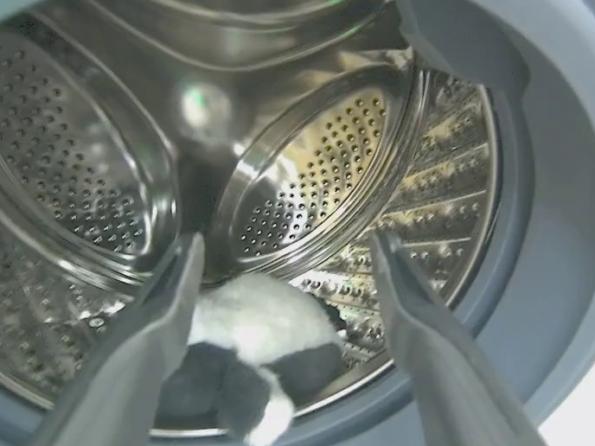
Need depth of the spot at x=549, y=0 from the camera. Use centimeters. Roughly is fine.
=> 11 cm.
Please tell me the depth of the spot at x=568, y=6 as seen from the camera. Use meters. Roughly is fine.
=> 0.11 m.
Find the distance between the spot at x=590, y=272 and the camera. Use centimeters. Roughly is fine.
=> 19 cm.
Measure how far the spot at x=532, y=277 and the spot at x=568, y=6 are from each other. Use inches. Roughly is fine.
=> 6 in.
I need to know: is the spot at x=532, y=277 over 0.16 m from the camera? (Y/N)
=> Y.
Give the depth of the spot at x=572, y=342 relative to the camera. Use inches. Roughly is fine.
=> 8 in.
